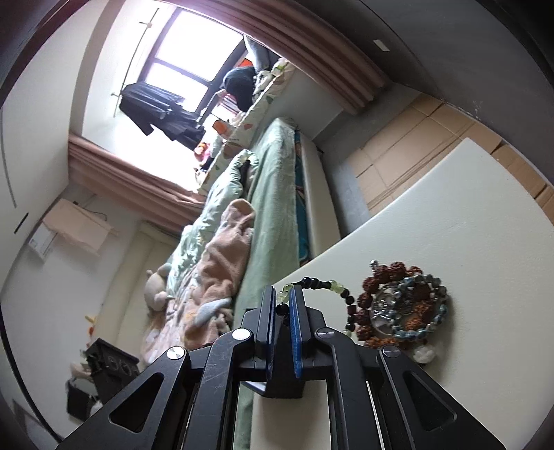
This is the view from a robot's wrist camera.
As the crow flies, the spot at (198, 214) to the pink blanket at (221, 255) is 1.7 m.
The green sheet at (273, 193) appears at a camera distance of 0.7 m.
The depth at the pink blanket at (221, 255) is 0.6 m.
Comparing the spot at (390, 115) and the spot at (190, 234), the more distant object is the spot at (190, 234).
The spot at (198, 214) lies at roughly 2.1 m from the camera.
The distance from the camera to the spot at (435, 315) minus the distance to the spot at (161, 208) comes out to -1.9 m.
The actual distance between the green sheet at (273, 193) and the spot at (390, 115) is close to 1.0 m.
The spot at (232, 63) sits 1.8 m from the camera.
